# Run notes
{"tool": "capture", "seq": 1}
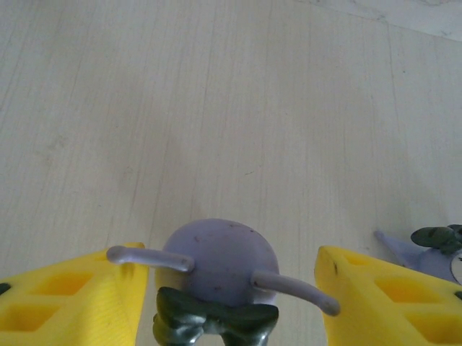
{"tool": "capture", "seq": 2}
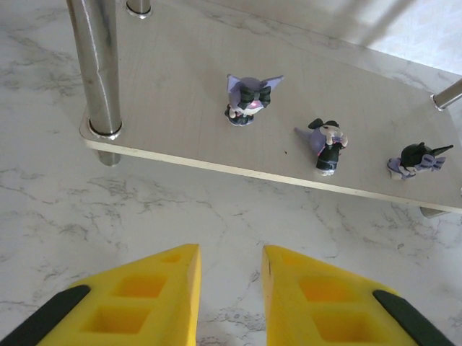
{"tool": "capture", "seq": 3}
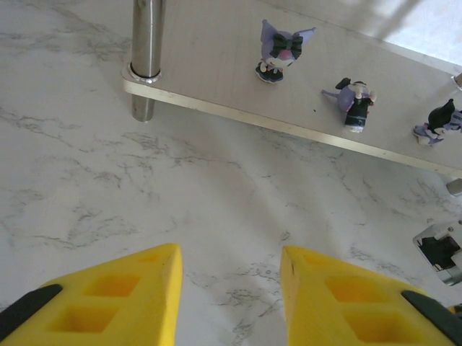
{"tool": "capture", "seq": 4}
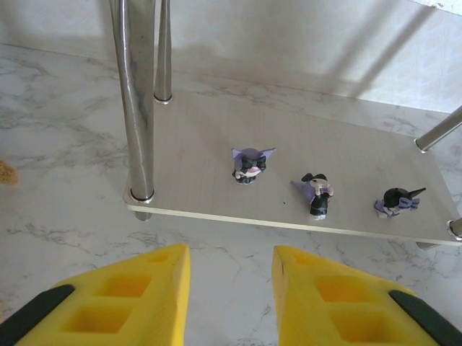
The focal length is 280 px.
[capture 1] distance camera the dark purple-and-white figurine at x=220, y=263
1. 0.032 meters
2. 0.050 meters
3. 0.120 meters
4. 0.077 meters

4.

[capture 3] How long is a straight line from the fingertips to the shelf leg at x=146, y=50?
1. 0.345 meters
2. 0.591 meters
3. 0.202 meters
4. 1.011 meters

3.

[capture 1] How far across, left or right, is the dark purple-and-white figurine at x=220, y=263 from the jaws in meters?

left by 0.003 meters

